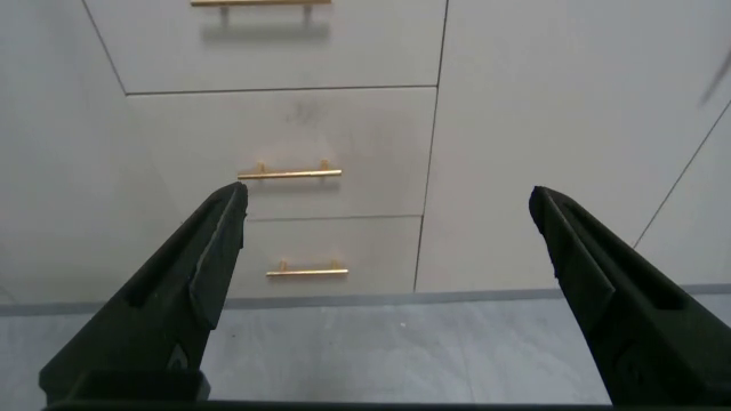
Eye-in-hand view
### distance camera the point at (481,329)
Answer in a sentence.
The range from the camera to the point at (481,329) is 76.0 cm.

### Give me the depth of the point at (486,183). Answer in a sentence.
The picture puts the point at (486,183) at a depth of 60.4 cm.

### Checking: how far is the point at (481,329) from the point at (296,379)? Reply in plain English.
Straight-line distance, the point at (481,329) to the point at (296,379): 38.0 cm.

### Can you estimate how far the point at (486,183) is from the point at (363,273)? Answer in a sentence.
The distance from the point at (363,273) to the point at (486,183) is 31.3 cm.

### Does the camera see the point at (296,379) at a greater distance than the point at (198,82)?
yes

### Along the viewing direction, how far away is the point at (363,273)? Answer in a sentence.
The point at (363,273) appears at a camera distance of 77.0 cm.

### Depth estimate for the point at (700,230), please. Answer in a sentence.
Along the camera's viewing axis, the point at (700,230) is 69.3 cm out.

### 80 cm: is the point at (184,57) farther than that from the camera?
no

